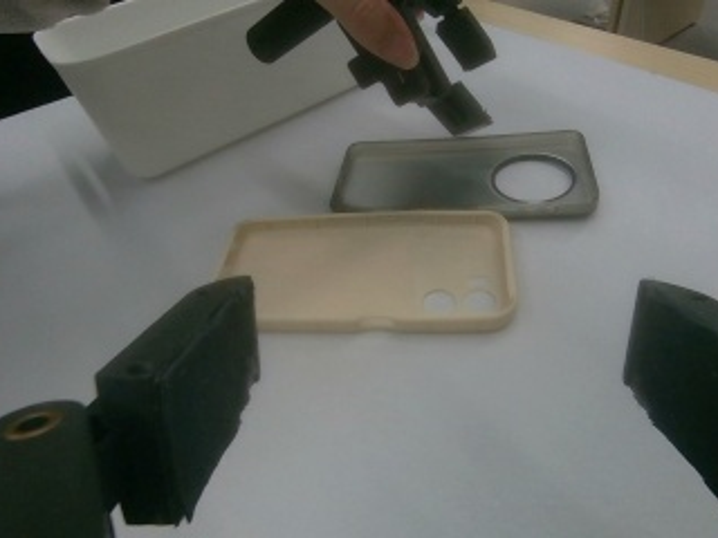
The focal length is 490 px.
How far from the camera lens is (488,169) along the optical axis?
1.060 ft

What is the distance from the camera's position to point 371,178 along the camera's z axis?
0.336 meters

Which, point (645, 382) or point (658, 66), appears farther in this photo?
point (658, 66)

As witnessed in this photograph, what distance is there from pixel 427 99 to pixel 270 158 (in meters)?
0.152

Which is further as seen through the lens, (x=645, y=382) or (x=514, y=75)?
(x=514, y=75)

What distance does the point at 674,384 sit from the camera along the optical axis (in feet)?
0.258

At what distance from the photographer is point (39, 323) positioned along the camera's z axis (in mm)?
291

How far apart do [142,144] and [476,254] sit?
9.76 inches

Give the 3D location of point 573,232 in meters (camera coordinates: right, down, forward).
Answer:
(0.124, -0.021, 0.273)

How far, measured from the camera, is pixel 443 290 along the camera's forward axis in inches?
10.18

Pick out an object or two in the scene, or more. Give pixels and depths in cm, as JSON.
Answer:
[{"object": "white tray", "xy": [180, 77], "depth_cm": 34.4}, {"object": "grey case", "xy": [427, 178], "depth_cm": 32.6}, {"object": "beige case", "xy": [371, 270], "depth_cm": 27.7}]

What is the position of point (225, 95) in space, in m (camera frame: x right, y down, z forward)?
(-0.097, -0.128, 0.367)

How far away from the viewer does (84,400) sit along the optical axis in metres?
0.248

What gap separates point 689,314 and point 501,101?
1.125 feet

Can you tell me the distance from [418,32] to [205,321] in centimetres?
21.9

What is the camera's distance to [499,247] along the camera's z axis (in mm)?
272

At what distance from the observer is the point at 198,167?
0.380 m

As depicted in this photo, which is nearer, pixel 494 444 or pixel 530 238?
pixel 494 444
